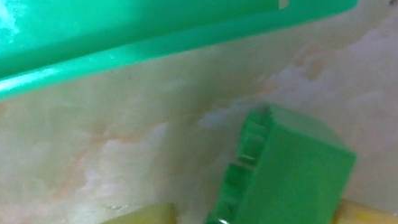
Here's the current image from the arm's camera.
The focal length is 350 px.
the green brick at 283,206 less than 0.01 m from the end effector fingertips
nope
